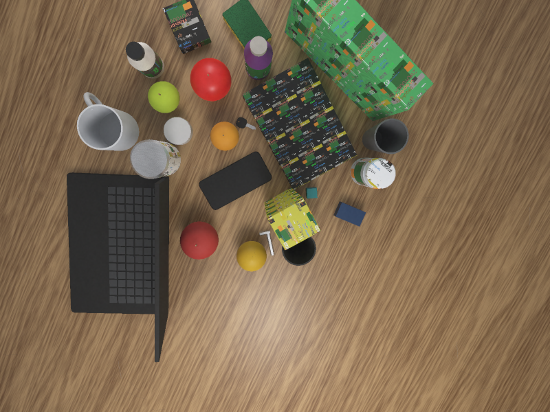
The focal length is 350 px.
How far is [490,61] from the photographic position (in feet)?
2.574

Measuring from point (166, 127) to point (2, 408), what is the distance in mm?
768

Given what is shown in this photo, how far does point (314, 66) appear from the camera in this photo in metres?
0.766

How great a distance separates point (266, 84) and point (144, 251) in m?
0.449

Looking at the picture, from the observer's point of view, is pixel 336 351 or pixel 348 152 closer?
pixel 348 152

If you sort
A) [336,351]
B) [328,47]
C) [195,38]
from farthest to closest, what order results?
[336,351], [195,38], [328,47]

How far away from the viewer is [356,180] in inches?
30.37

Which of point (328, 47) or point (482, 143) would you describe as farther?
point (482, 143)

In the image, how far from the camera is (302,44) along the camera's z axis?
2.404 ft

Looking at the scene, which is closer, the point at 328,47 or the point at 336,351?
the point at 328,47

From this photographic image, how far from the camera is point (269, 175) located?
0.785 m

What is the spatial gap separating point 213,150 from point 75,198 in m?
0.314

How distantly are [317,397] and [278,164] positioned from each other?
0.578 metres

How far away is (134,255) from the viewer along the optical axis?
0.789 m

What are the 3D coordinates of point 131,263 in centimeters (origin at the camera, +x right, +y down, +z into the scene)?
(-32.0, 12.8, 79.1)

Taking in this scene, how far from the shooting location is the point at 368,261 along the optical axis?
0.833 m

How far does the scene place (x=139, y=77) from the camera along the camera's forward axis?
0.750 m

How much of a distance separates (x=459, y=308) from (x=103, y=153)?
0.901 meters

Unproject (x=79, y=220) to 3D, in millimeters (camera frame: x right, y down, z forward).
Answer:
(-426, 32, 773)

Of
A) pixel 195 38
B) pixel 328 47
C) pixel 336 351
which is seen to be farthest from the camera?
pixel 336 351

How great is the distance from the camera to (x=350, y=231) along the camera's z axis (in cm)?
82.1

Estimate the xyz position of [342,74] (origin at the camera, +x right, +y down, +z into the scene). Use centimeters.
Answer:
(13.3, -25.9, 69.8)

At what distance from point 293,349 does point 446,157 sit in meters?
0.574
